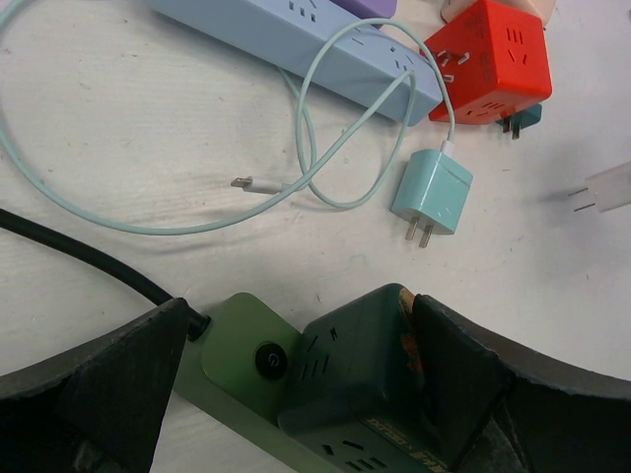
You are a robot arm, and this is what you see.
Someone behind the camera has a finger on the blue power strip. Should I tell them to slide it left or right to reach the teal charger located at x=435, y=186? right
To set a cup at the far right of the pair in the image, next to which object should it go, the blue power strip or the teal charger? the teal charger
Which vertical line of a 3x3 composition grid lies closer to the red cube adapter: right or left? right
